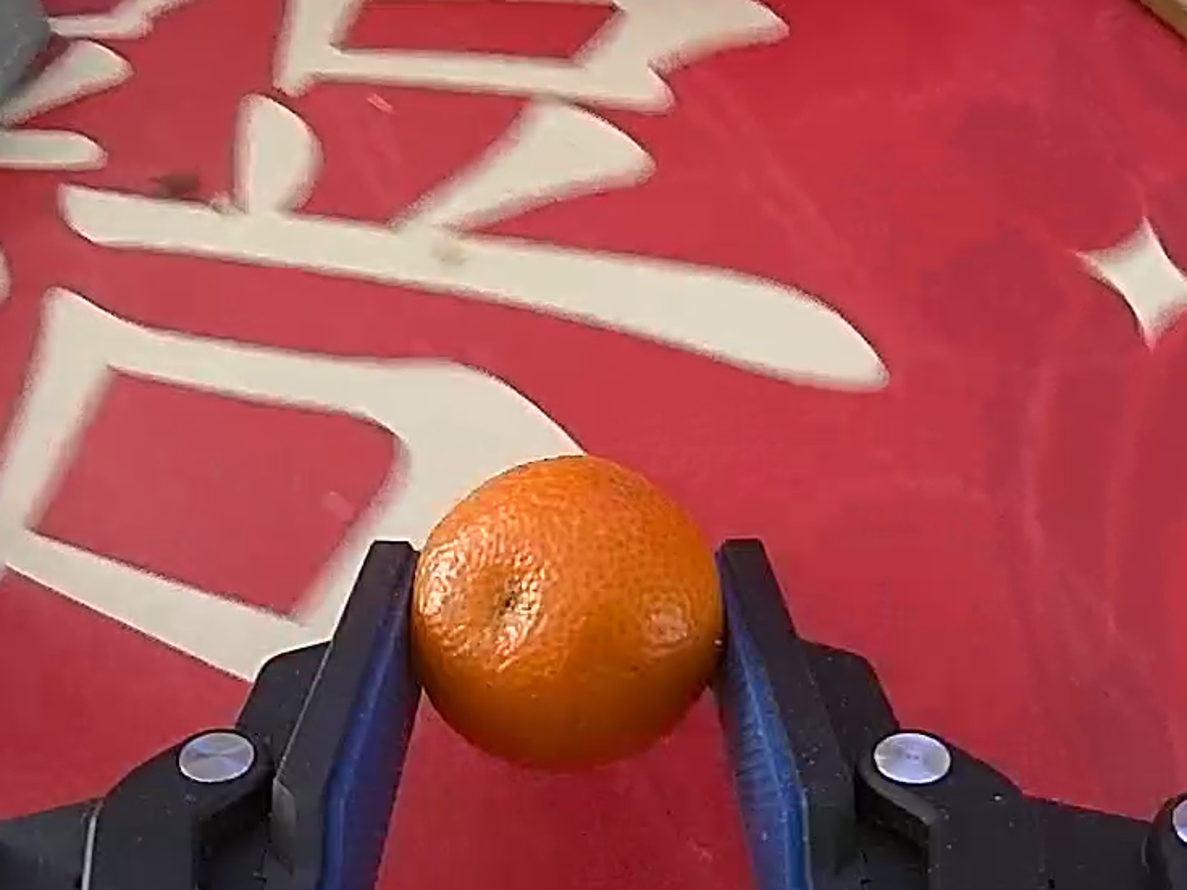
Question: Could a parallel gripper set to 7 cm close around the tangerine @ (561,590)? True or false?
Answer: True

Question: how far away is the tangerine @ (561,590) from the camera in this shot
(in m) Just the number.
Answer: 0.098

